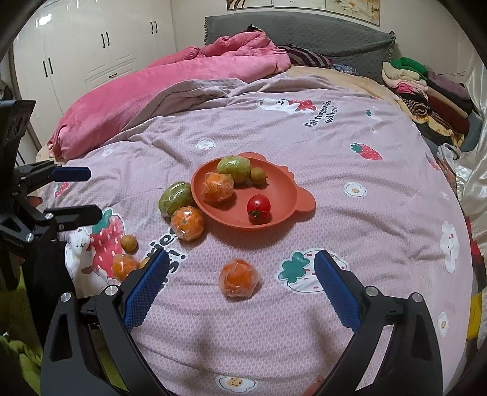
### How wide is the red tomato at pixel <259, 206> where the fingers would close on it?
The breadth of the red tomato at pixel <259, 206> is about 27 millimeters.

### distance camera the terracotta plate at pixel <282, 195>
The z-distance from the camera to the terracotta plate at pixel <282, 195> is 248 millimeters.

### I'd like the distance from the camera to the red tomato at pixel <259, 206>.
Looking through the camera, the red tomato at pixel <259, 206> is about 211 millimeters away.

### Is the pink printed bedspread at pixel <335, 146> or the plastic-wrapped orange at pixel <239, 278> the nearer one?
Of the pink printed bedspread at pixel <335, 146> and the plastic-wrapped orange at pixel <239, 278>, the lower depth value goes to the plastic-wrapped orange.

